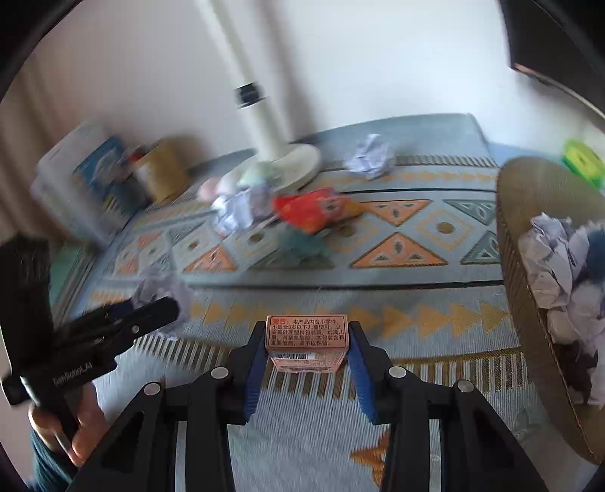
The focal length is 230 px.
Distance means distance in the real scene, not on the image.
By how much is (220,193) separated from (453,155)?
33.4 centimetres

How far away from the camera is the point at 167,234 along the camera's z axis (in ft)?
1.092

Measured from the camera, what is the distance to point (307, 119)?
341mm

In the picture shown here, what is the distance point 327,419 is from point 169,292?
5.73 inches

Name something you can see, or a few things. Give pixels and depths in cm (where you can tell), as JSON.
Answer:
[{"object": "small pink box", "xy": [306, 339], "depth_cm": 10.5}, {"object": "red packet", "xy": [314, 210], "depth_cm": 19.8}, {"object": "brown basket", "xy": [529, 288]}]

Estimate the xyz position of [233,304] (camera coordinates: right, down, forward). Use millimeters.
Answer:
(-67, 33, 209)

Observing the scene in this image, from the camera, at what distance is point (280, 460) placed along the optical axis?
11.7 centimetres

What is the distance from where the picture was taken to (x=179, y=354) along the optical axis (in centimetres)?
19.0

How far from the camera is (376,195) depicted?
0.248 meters

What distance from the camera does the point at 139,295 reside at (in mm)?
153

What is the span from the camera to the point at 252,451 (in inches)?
4.90

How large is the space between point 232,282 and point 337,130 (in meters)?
0.304

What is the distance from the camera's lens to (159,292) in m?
0.153

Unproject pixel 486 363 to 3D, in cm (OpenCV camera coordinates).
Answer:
(12.6, 6.6, 11.6)

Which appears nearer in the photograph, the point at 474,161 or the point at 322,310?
the point at 322,310

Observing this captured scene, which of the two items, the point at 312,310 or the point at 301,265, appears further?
the point at 301,265

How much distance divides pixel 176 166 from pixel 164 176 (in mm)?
33
